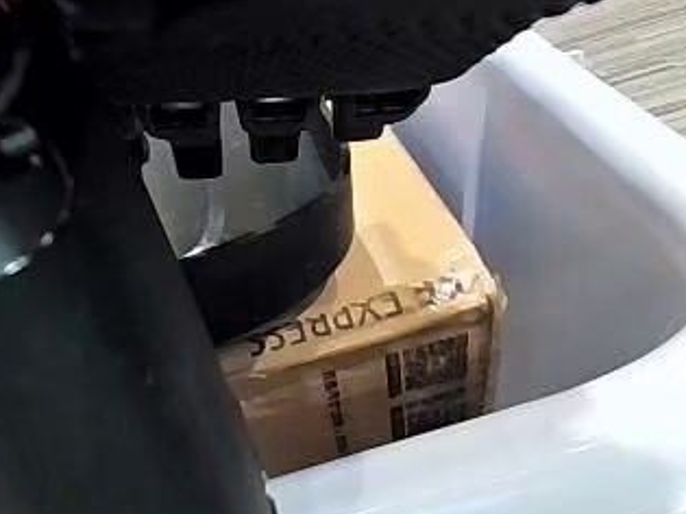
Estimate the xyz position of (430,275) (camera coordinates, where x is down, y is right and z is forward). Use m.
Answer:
(0.007, 0.028, 0.237)

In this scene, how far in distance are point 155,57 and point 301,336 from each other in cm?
17.3

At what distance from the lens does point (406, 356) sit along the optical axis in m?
0.236

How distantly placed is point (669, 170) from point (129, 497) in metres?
0.165

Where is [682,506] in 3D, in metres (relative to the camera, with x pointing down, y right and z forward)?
(0.051, 0.067, 0.144)

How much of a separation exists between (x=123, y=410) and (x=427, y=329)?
173 mm

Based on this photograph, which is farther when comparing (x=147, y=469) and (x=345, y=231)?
(x=345, y=231)

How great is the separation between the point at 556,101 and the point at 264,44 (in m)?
0.173

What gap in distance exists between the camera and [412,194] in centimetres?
26.4

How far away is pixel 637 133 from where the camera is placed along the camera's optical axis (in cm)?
20.1

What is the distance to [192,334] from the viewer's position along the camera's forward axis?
7.6cm

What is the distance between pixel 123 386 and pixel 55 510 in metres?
0.016

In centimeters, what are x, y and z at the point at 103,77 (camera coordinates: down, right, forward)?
(-1.8, -2.4, 6.4)

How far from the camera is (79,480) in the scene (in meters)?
0.064

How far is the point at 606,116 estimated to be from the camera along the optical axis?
0.208m

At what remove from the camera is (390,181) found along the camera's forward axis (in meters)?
0.272

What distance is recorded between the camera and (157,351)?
69 mm

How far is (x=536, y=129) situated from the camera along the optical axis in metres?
0.227

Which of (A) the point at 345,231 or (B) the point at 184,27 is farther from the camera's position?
(A) the point at 345,231

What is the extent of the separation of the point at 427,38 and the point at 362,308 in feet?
0.568
